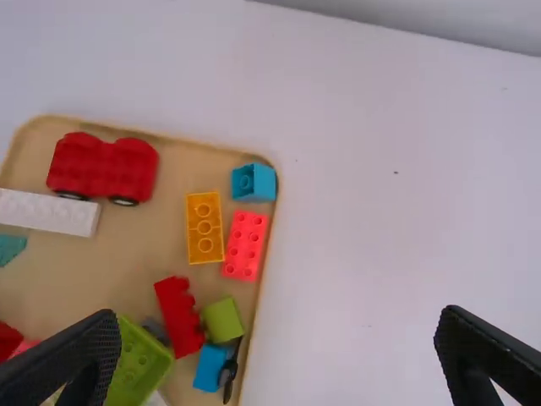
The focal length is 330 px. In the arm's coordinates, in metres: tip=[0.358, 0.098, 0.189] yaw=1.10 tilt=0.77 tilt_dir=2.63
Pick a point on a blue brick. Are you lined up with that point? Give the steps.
Blue brick: at (254, 183)
Going straight down, the gripper lands at: (270, 316)
Offset right in the image ~ -0.016 m
Offset up in the image ~ 0.118 m
Image right, in the arm's axes = (cos(yaw), sin(yaw)) = (cos(1.10), sin(1.10)) = (0.454, 0.891)
Image up, in the arm's axes = (-sin(yaw), cos(yaw)) = (-0.891, 0.454)
Move = offset right * image right + offset up * image up = -0.016 * (0.454, 0.891) + 0.118 * (-0.891, 0.454) = (-0.112, 0.039) m
New position = tip + move = (0.358, 0.098) + (-0.112, 0.039) = (0.246, 0.137) m
Distance to move = sqrt((-0.112)**2 + 0.039**2) = 0.119 m
Lined up (within 0.02 m)? 0.119 >= 0.02, so no
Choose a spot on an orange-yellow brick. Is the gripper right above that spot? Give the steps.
Orange-yellow brick: at (204, 227)
Going straight down, the gripper lands at: (270, 316)
Offset right in the image ~ -0.061 m
Offset up in the image ~ 0.078 m
Image right, in the arm's axes = (cos(yaw), sin(yaw)) = (cos(1.10), sin(1.10)) = (0.454, 0.891)
Image up, in the arm's axes = (-sin(yaw), cos(yaw)) = (-0.891, 0.454)
Move = offset right * image right + offset up * image up = -0.061 * (0.454, 0.891) + 0.078 * (-0.891, 0.454) = (-0.097, -0.019) m
New position = tip + move = (0.358, 0.098) + (-0.097, -0.019) = (0.261, 0.079) m
Distance to move = sqrt((-0.097)**2 + (-0.019)**2) = 0.099 m
Lined up (within 0.02 m)? 0.099 >= 0.02, so no
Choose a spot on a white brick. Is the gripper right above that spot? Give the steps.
White brick: at (48, 213)
Going straight down, the gripper lands at: (270, 316)
Offset right in the image ~ -0.208 m
Offset up in the image ~ 0.093 m
Image right, in the arm's axes = (cos(yaw), sin(yaw)) = (cos(1.10), sin(1.10)) = (0.454, 0.891)
Image up, in the arm's axes = (-sin(yaw), cos(yaw)) = (-0.891, 0.454)
Move = offset right * image right + offset up * image up = -0.208 * (0.454, 0.891) + 0.093 * (-0.891, 0.454) = (-0.177, -0.143) m
New position = tip + move = (0.358, 0.098) + (-0.177, -0.143) = (0.181, -0.045) m
Distance to move = sqrt((-0.177)**2 + (-0.143)**2) = 0.228 m
Lined up (within 0.02 m)? 0.228 >= 0.02, so no
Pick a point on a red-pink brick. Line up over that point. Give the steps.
Red-pink brick: at (245, 246)
Going straight down, the gripper lands at: (270, 316)
Offset right in the image ~ -0.023 m
Offset up in the image ~ 0.063 m
Image right, in the arm's axes = (cos(yaw), sin(yaw)) = (cos(1.10), sin(1.10)) = (0.454, 0.891)
Image up, in the arm's axes = (-sin(yaw), cos(yaw)) = (-0.891, 0.454)
Move = offset right * image right + offset up * image up = -0.023 * (0.454, 0.891) + 0.063 * (-0.891, 0.454) = (-0.067, 0.008) m
New position = tip + move = (0.358, 0.098) + (-0.067, 0.008) = (0.291, 0.106) m
Distance to move = sqrt((-0.067)**2 + 0.008**2) = 0.067 m
Lined up to begin with (within 0.02 m)? 0.067 >= 0.02, so no
